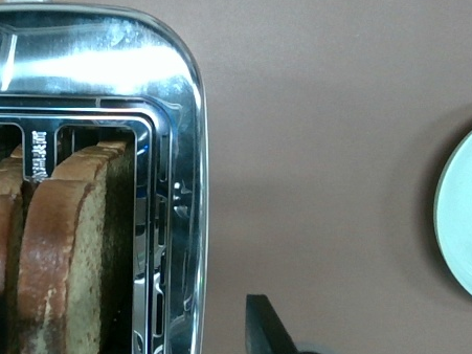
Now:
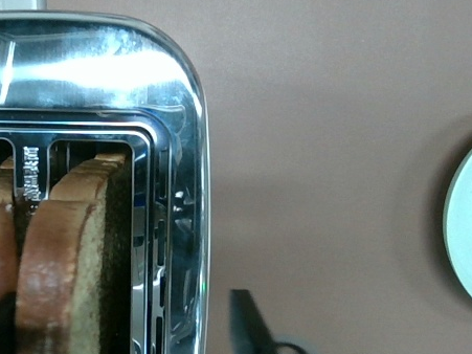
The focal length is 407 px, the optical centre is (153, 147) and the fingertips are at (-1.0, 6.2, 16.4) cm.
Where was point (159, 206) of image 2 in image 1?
[159, 194]
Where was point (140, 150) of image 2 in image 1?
[143, 135]
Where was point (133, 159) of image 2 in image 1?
[136, 145]
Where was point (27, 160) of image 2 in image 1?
[36, 144]
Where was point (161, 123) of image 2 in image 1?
[162, 109]
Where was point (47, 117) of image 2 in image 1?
[54, 104]
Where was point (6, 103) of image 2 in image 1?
[16, 89]
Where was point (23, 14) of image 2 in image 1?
[31, 5]
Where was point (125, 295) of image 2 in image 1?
[126, 277]
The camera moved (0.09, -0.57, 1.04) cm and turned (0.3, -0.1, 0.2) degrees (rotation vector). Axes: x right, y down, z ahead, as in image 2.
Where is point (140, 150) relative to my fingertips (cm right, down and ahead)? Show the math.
In image 1: (143, 135)
Lens distortion: small
With the camera's turn undone = (143, 135) rotated by (-0.3, 0.1, -0.2) degrees = (144, 137)
Parallax in y = 137 − 150 = -13 px
Pixels from centre = 137 − 147 = -10 px
Depth = (focal length × move down − pixels from centre × move ahead) ÷ parallax = (407 × (-0.57) − (-10) × 1.04) ÷ (-13) = (-231.99 − (-10.4)) ÷ (-13) = -221.59 ÷ (-13) = 17.0 cm
Right of the camera = (x − centre x) × depth ÷ focal length = (140 − 153) × 17.0 ÷ 407 = -0.5 cm
Down from the camera = (y − centre y) × depth ÷ focal length = (150 − 147) × 17.0 ÷ 407 = 0.1 cm
Offset = (right, down, depth) − fingertips = (-0.5, 0.1, 17.0) − (-1.0, 6.2, 16.4) = (0.5, -6.1, 0.6) cm
Would closing now pinch that exact spot? no
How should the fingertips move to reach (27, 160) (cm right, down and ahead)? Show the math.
In image 1: (36, 144)
Lens distortion: small
With the camera's turn undone = (36, 144) rotated by (-0.3, 0.1, -0.2) degrees = (37, 147)
Parallax in y = 147 − 160 = -13 px
Pixels from centre = 147 − 147 = 0 px
Depth = (focal length × move down − pixels from centre × move ahead) ÷ parallax = (407 × (-0.57) − 0 × 1.04) ÷ (-13) = (-231.99 − 0) ÷ (-13) = -231.99 ÷ (-13) = 17.8 cm
Right of the camera = (x − centre x) × depth ÷ focal length = (27 − 153) × 17.8 ÷ 407 = -5.5 cm
Down from the camera = (y − centre y) × depth ÷ focal length = (160 − 147) × 17.8 ÷ 407 = 0.6 cm
Offset = (right, down, depth) − fingertips = (-5.5, 0.6, 17.8) − (-1.0, 6.2, 16.4) = (-4.5, -5.6, 1.4) cm
Would closing now pinch that exact spot? no
